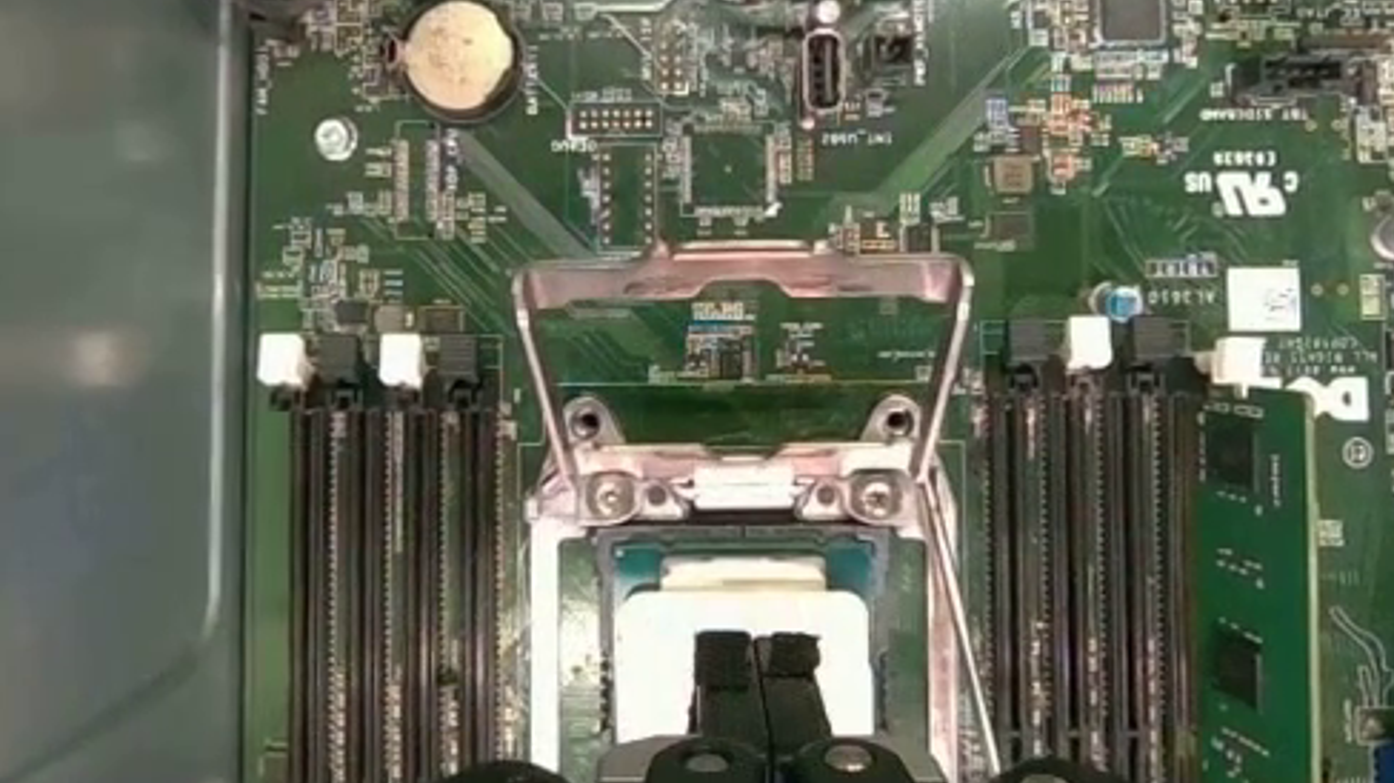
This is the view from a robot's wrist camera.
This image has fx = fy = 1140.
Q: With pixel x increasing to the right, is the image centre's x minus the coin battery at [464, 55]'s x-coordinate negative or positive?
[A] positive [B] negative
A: [A] positive
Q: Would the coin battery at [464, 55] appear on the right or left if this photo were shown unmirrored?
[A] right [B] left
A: [B] left
